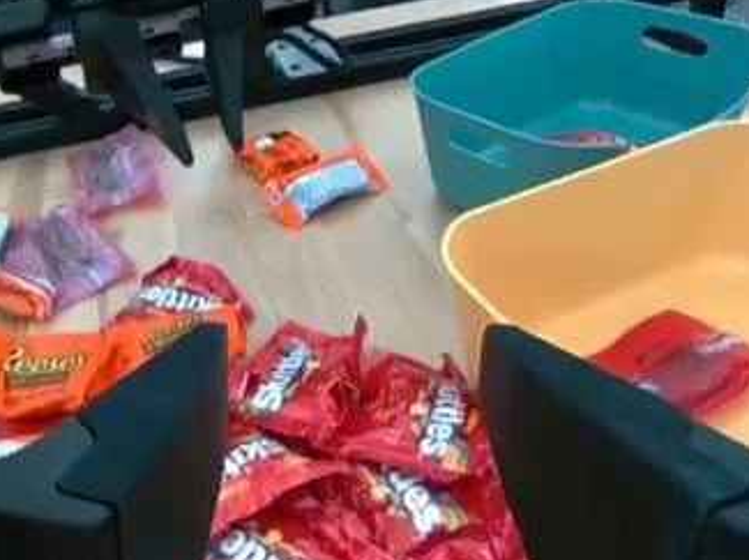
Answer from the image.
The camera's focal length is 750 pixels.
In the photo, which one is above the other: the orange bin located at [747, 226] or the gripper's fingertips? The orange bin located at [747, 226] appears above the gripper's fingertips in the photo.
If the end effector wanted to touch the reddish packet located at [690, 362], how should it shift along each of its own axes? The move that takes the tool tip to the reddish packet located at [690, 362], in its own frame, is 17 cm right, 12 cm down and 20 cm forward.
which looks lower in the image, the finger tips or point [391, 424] In the image, point [391, 424] appears lower than the finger tips.
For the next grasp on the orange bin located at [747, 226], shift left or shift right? For alignment with the orange bin located at [747, 226], the direction of travel is right.
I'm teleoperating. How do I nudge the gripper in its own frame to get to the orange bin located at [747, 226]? The hand-frame displacement from the fingertips to the orange bin located at [747, 226] is 23 cm right, 8 cm down and 27 cm forward.
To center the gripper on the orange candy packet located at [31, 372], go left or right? To line up with the orange candy packet located at [31, 372], the gripper must shift left.
